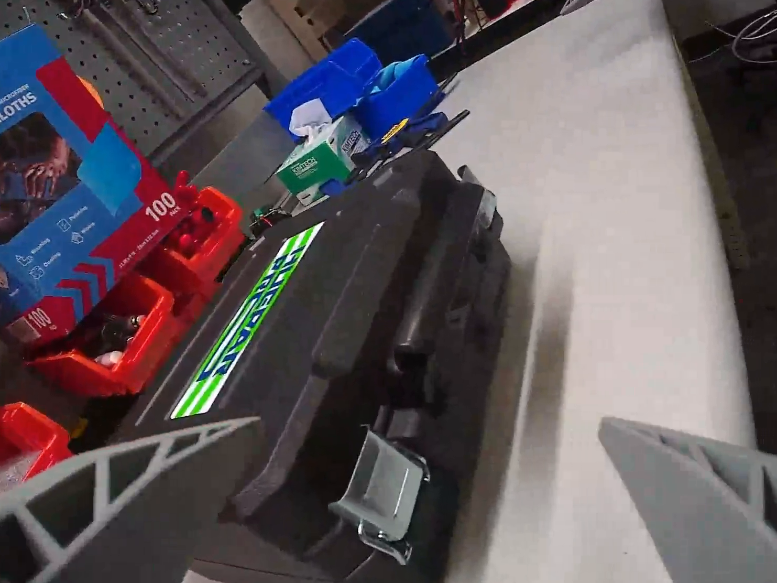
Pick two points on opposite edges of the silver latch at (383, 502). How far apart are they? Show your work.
Real span ≈ 4.0 cm
Endpoints: (364, 542), (410, 451)
Apparent span = √((410 - 364)² + (542 - 451)²) = 102 px
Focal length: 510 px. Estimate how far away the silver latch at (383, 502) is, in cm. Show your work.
Depth = focal length × real span / apparent span = 510 × 4.0 / 102 = 20.0 cm
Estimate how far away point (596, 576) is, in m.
0.19
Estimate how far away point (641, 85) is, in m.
0.46
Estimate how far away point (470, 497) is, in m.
0.26
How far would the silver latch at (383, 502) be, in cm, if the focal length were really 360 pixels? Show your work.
Depth = focal length × real span / apparent span = 360 × 4.0 / 102 = 14.1 cm
